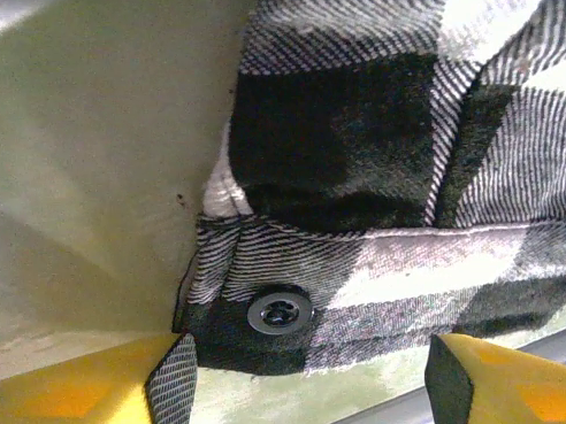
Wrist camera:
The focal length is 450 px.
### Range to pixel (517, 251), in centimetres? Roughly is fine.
10

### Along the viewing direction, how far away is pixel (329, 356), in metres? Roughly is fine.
0.11

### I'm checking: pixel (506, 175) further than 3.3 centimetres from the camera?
yes

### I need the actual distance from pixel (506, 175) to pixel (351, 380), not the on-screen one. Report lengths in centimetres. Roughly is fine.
7

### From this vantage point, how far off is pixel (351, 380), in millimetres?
122

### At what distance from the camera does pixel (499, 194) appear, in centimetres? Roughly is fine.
8

